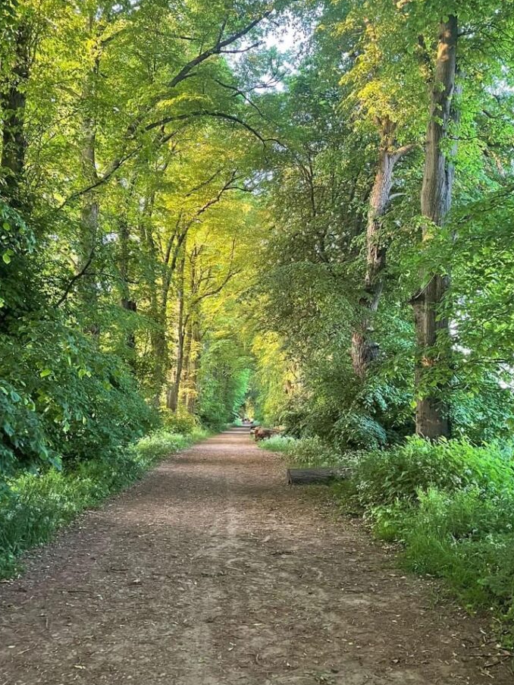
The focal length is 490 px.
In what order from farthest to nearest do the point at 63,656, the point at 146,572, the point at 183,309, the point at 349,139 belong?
the point at 183,309 > the point at 349,139 > the point at 146,572 > the point at 63,656

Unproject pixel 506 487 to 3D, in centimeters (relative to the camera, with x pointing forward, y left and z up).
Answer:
(678, -336, -195)

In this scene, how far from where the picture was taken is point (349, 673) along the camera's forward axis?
333cm

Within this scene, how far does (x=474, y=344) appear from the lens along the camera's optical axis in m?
5.70

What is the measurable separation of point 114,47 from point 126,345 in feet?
22.4

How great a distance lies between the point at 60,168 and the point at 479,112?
778 centimetres

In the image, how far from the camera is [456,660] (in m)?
3.53

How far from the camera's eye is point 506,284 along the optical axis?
19.9ft

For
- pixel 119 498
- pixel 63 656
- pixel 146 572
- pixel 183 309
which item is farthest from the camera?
pixel 183 309

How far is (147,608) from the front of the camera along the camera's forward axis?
4.40 m

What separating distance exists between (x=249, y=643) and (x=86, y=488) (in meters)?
5.91

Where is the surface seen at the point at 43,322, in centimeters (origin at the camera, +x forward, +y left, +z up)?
(532, 231, 22)

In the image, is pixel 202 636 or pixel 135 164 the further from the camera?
pixel 135 164

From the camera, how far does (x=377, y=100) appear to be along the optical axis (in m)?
10.8

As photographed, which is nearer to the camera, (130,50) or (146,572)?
(146,572)

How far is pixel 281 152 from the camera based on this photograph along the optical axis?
582 inches

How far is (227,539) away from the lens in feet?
22.1

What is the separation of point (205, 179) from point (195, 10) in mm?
7905

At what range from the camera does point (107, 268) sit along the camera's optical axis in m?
7.61

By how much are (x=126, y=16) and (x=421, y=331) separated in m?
8.69

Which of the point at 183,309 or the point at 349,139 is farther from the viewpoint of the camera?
the point at 183,309

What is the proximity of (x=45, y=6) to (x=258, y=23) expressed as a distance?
591 centimetres

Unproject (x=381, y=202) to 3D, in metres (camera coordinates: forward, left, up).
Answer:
(12.80, -3.23, 3.64)
